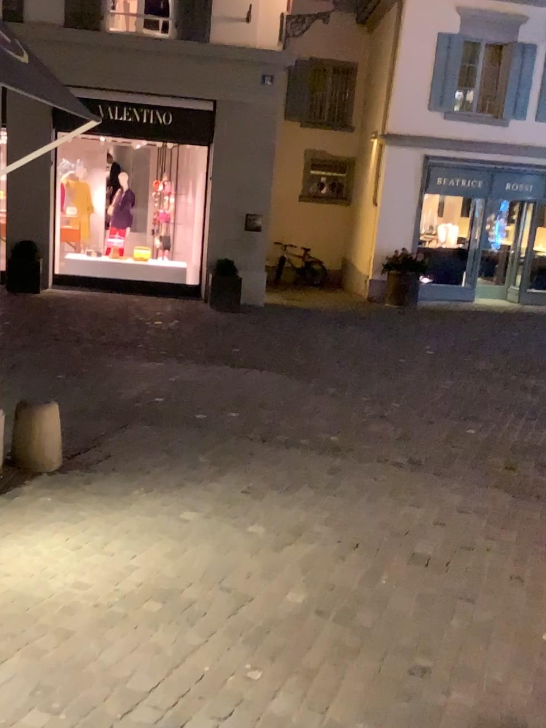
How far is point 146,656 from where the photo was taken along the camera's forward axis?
134 inches

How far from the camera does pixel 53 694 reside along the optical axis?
120 inches

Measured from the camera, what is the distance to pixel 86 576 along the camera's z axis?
13.4 ft

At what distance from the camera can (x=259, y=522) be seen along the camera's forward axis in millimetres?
4962

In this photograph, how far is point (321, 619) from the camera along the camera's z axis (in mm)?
3913

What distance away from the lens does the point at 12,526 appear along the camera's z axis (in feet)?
15.1

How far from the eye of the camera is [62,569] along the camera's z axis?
4149 millimetres

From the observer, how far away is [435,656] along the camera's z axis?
3687mm

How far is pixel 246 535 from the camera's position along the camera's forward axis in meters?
4.77
